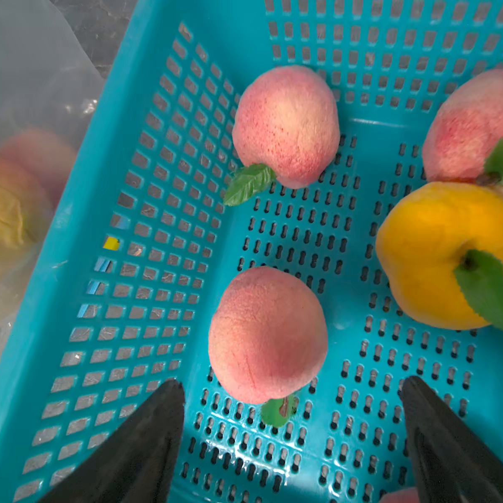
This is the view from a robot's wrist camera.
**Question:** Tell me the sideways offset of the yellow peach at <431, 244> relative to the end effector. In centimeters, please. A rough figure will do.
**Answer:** Right: 7 centimetres

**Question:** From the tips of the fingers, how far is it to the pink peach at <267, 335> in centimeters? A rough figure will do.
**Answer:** 5 centimetres

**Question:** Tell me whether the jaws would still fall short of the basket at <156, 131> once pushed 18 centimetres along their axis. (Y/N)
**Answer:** N

